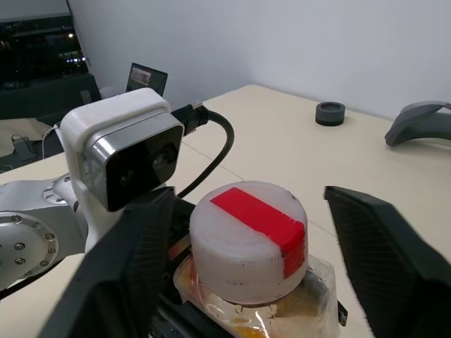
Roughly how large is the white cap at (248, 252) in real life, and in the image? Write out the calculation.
Physical span ≈ 4.5 cm
Opposite edges: (247, 181), (250, 303)
Apparent span = √((250 - 247)² + (303 - 181)²) = 122 px
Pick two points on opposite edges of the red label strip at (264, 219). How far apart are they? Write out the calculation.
Physical span ≈ 3.7 cm
Opposite edges: (233, 188), (303, 260)
Apparent span = √((303 - 233)² + (260 - 188)²) = 100 px
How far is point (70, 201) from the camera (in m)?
0.18
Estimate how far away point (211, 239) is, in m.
0.09
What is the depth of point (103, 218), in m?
0.13
